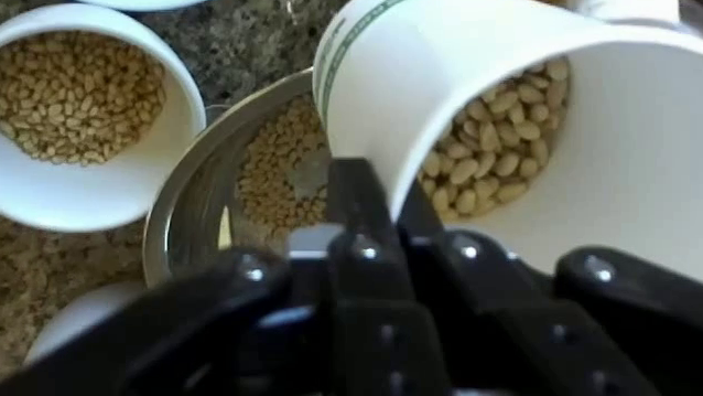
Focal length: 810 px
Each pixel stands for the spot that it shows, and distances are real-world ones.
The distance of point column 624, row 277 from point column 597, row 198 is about 11 cm.
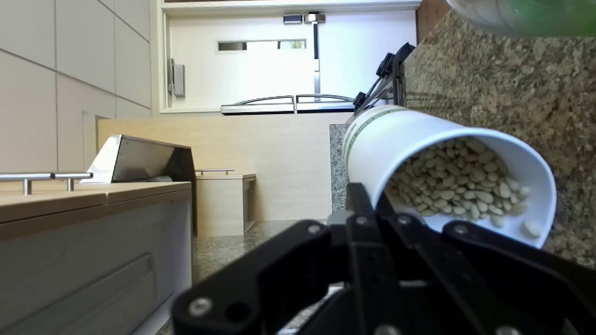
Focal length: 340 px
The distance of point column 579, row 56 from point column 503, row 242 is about 33 cm.
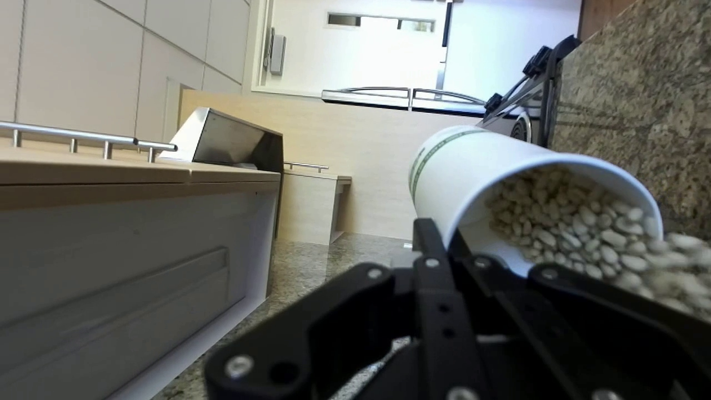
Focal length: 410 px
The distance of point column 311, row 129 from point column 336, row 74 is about 103 cm.
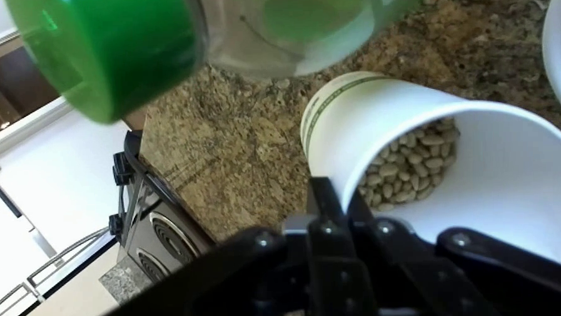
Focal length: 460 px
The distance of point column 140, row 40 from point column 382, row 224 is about 8 cm.
